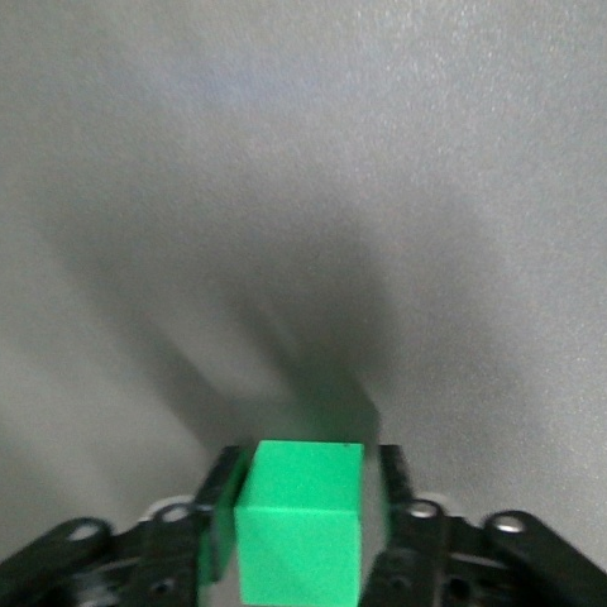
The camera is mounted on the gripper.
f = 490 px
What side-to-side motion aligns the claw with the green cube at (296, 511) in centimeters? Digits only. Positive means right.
-0.2
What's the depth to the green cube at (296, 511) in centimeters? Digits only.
12.9
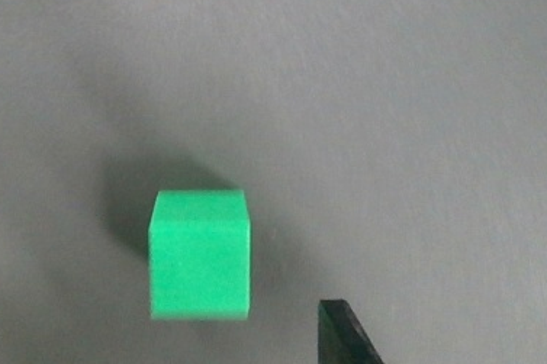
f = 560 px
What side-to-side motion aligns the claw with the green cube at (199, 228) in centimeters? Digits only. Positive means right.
+1.2
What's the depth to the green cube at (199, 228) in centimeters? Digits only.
18.6
